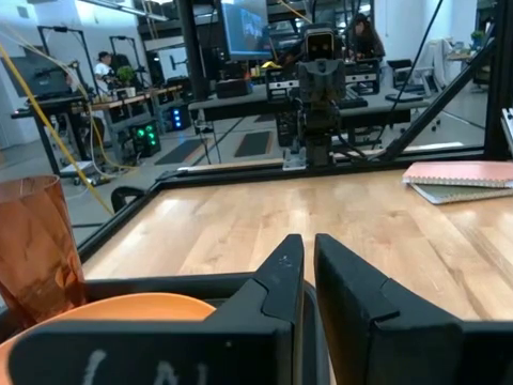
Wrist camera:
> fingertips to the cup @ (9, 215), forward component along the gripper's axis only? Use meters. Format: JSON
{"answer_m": 0.184}
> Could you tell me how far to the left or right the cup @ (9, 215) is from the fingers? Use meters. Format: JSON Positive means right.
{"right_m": -0.250}
